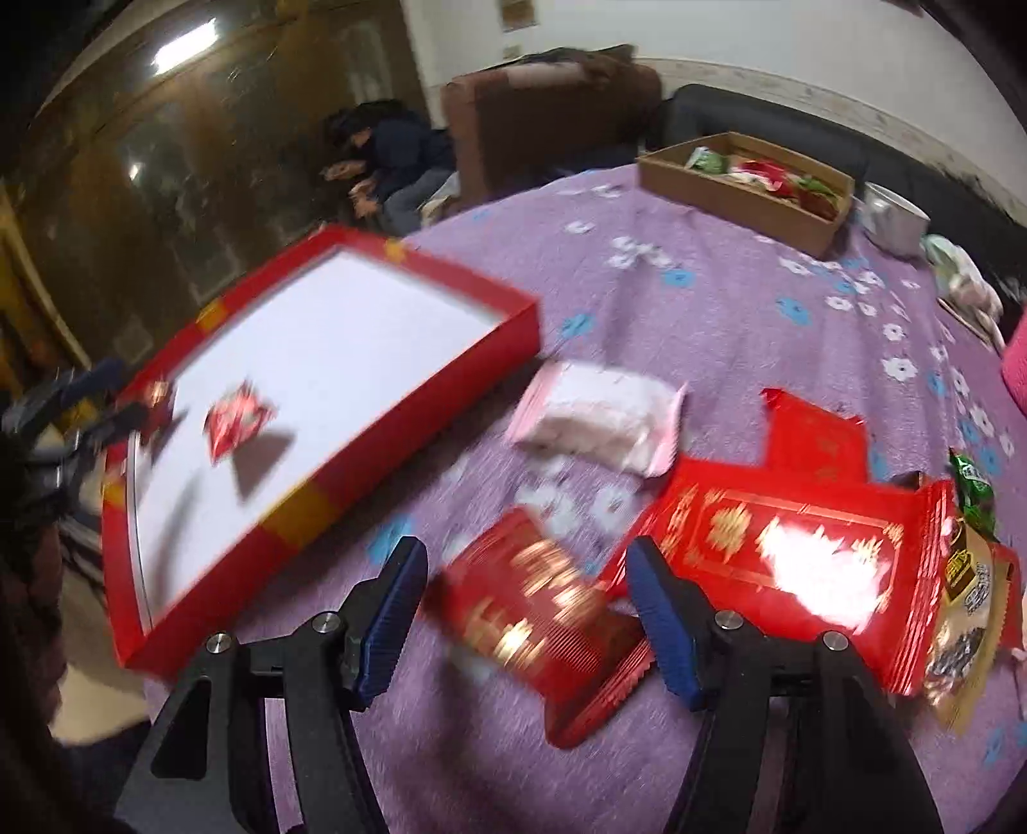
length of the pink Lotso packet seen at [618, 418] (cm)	6.5
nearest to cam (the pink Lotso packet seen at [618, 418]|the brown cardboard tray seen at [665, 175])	pink Lotso packet
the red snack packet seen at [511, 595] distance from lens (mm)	111
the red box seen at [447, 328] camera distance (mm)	207
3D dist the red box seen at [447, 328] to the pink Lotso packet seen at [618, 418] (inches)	4.4
